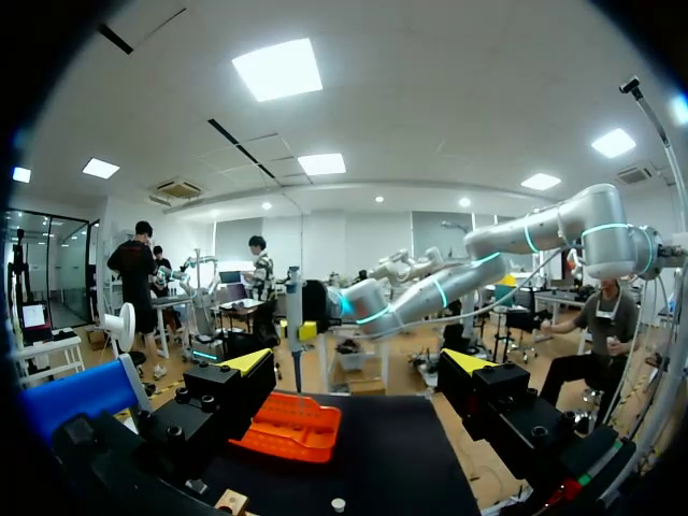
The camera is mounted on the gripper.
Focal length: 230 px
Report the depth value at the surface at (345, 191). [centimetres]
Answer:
394.1 cm.
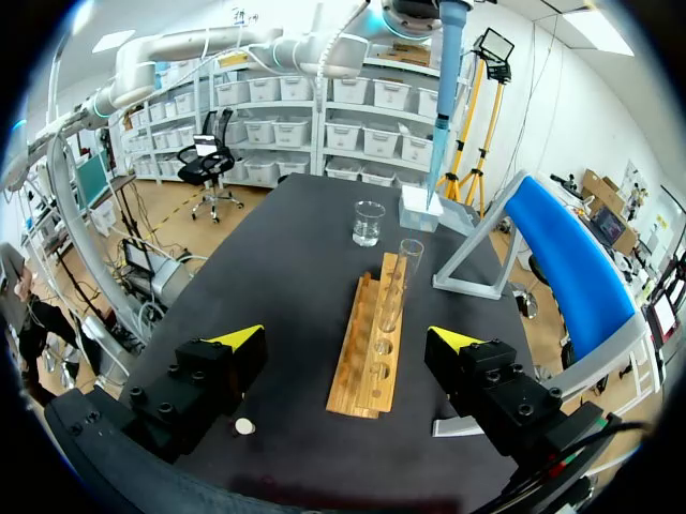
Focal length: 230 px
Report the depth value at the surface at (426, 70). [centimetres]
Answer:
122.2 cm.
